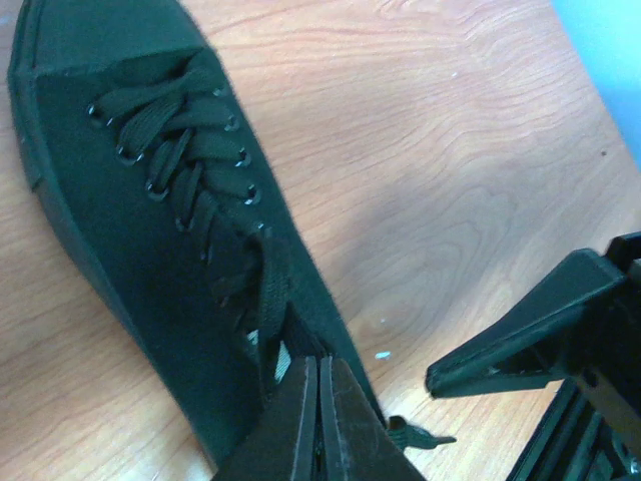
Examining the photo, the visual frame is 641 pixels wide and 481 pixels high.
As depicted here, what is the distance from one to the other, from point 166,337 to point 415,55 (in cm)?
28.3

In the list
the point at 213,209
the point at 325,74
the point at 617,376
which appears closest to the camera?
the point at 213,209

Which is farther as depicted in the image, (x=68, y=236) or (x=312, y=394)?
(x=68, y=236)

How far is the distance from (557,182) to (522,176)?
0.192 feet

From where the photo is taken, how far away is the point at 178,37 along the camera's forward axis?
0.514ft

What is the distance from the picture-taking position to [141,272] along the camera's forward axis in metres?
0.137

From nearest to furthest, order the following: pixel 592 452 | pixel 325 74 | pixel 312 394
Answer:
pixel 312 394 < pixel 325 74 < pixel 592 452

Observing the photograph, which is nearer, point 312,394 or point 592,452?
point 312,394

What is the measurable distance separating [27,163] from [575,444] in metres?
0.377

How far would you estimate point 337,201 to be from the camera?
23.2cm

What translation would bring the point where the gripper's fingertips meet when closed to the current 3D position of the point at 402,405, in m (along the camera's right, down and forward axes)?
(0.047, 0.057, 0.124)

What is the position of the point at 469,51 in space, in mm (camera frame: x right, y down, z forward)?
(139, -174, 353)

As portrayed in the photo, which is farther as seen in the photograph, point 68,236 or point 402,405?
point 402,405

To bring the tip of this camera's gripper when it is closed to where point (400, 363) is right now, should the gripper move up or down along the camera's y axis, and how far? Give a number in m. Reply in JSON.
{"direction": "down", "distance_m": 0.035}

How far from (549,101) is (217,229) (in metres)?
0.421

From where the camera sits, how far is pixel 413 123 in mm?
286

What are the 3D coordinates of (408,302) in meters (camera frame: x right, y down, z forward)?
(0.056, 0.037, 0.241)

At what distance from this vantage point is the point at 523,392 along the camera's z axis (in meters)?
0.274

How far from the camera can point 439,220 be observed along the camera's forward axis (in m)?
0.273

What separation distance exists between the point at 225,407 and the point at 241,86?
0.167m

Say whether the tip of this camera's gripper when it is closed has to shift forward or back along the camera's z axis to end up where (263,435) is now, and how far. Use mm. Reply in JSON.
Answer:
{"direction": "back", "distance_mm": 36}

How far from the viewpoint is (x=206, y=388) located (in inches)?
5.26

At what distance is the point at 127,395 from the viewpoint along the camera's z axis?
154 mm

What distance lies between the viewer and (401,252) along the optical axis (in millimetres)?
247

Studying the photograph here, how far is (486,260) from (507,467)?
13.7 cm

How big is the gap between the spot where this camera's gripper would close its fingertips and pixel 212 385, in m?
0.054

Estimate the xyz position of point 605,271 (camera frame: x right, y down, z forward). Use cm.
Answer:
(10.6, 1.0, 14.2)
